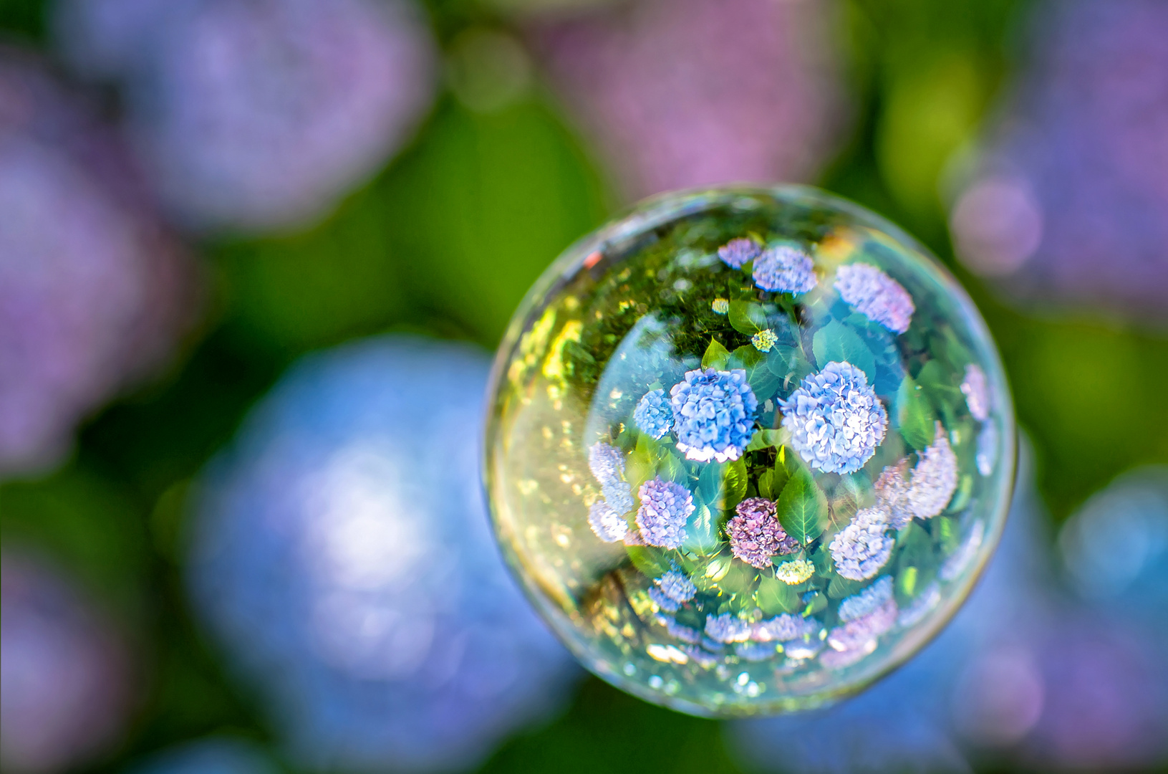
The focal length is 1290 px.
1. If you measured straight from the crystal ball at (747,448) to the spot at pixel (822,408) with a ruler, what would you get?
1.2cm
2. distance camera the crystal ball
17.7cm
3. Compute the depth of the spot at pixel (822,408) in camera coordinates.
17.9cm
4. Say whether the spot at pixel (810,385) is located less than 7.9cm from the camera that shot this.
no
5. how far away is the spot at pixel (644,314) from the camera in this shot
18.9cm
6. What's the depth of the spot at pixel (599,421) in this frame?
18.6cm
